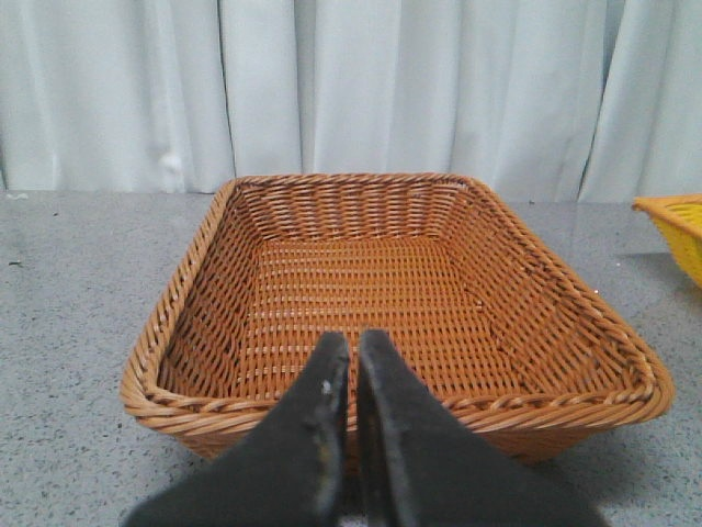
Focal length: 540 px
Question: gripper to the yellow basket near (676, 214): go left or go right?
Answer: right

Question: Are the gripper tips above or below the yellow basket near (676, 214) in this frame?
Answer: below

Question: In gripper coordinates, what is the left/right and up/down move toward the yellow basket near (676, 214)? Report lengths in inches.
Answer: 10.7 in right; 2.6 in down

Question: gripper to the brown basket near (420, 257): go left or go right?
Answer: right

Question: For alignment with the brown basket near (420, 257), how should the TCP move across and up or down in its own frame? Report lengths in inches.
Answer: 2.6 in right; 4.3 in down

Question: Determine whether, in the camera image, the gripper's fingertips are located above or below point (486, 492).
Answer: above

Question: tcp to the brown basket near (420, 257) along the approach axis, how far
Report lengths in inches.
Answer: 13.7 in

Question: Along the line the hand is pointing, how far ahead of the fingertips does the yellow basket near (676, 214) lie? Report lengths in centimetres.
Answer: 32.8 cm

